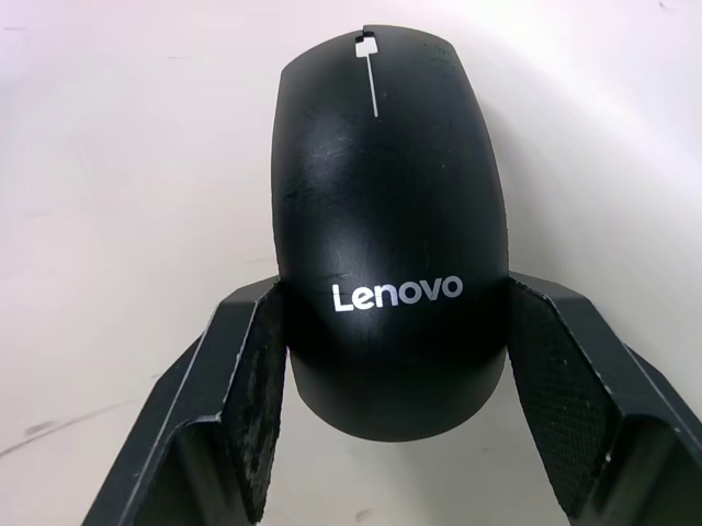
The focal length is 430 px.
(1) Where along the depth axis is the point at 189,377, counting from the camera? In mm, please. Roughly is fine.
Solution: 60 mm
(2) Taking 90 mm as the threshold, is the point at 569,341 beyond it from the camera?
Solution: Nope
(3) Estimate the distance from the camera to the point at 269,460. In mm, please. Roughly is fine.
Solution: 72 mm
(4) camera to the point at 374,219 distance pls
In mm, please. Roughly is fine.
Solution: 85 mm
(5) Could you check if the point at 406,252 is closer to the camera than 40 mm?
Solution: Nope
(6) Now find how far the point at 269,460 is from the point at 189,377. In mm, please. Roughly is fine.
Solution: 23 mm
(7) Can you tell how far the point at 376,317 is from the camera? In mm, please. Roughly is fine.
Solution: 81 mm
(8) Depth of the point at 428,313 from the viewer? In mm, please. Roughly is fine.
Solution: 81 mm
